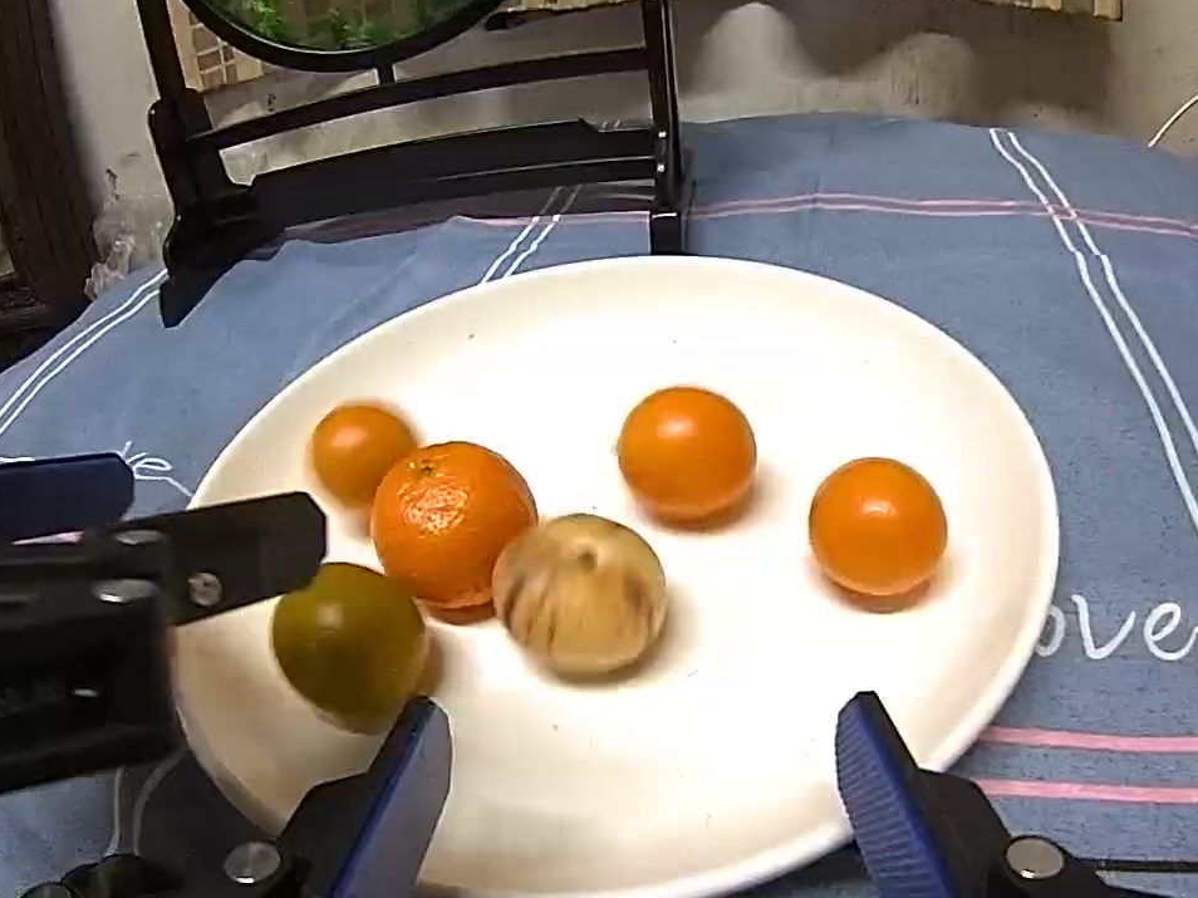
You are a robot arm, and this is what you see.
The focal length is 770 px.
> Quick one: the smooth orange fruit at pixel (690, 443) or the green fruit at pixel (347, 636), which is farther out from the camera?
the smooth orange fruit
> How far is the tan fruit at pixel (578, 590) from where the picture was taken in centimetres? No need to be exact. Write numbers in words.
seventeen centimetres
> How wide does the hand have to open to take the smooth orange fruit at pixel (690, 443) in centimetres? No need to be exact. Write numbers in words.
four centimetres
> width check, the tan fruit at pixel (578, 590) vs 5.4 centimetres: is it wider
no
> Camera distance of the white plate in centimetres? No need to be exact. Write numbers in words.
sixteen centimetres
